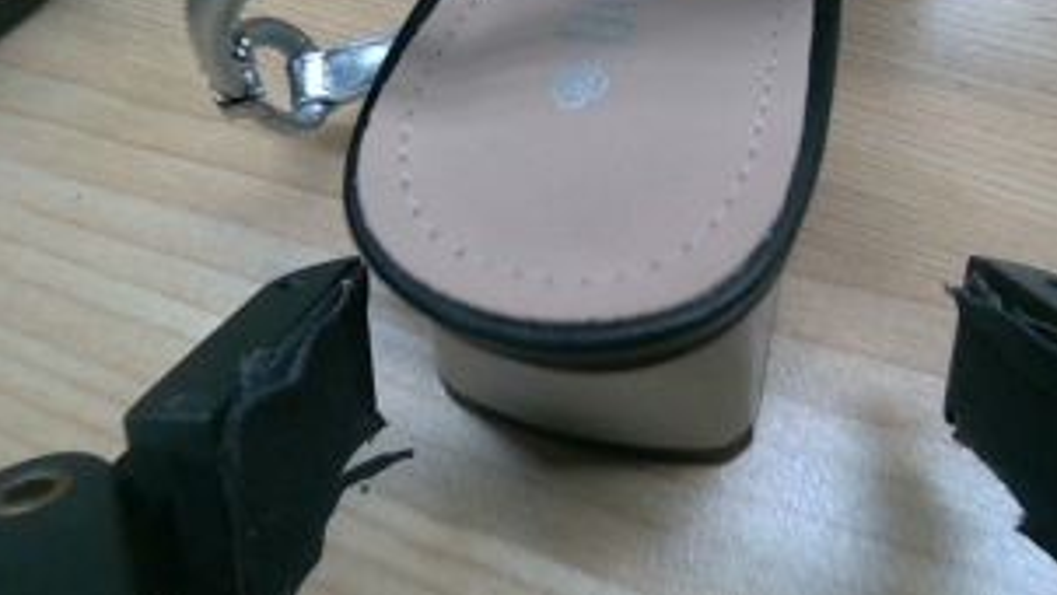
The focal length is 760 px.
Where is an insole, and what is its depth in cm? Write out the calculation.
Pixel: (582, 138)
Endpoints: (392, 75), (804, 104)
Apparent span = √((804 - 392)² + (104 - 75)²) = 413 px
Real span ≈ 4.9 cm
Distance from the camera = focal length × real span / apparent span = 760 × 4.9 / 413 = 9.0 cm
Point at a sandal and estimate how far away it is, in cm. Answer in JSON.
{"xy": [596, 85], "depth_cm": 8.8}
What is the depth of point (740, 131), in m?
0.082
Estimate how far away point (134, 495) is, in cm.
6.2
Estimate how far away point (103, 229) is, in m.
0.147
